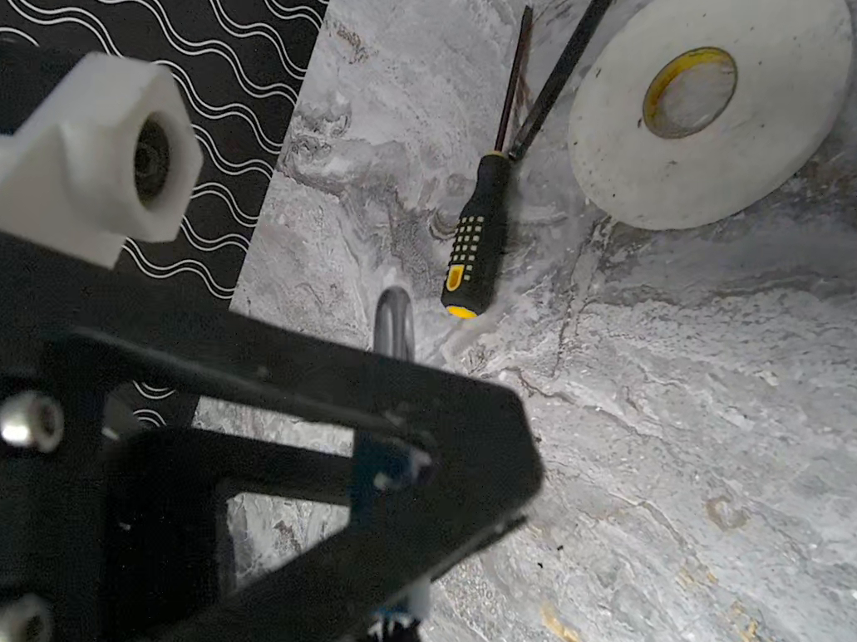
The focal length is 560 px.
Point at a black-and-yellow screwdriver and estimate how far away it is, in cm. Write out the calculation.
Position in the image: (481, 225)
Endpoints: (463, 317), (527, 7)
Apparent size = √((527 − 463)² + (317 − 7)²) = 317 px
Real size ≈ 19.5 cm
Depth = focal length × real size ÷ apparent size = 560 × 19.5 ÷ 317 = 34.4 cm
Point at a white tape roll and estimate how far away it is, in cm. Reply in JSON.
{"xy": [758, 14], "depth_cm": 24.6}
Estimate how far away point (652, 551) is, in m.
0.243
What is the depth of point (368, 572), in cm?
6.7
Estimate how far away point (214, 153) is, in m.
0.589
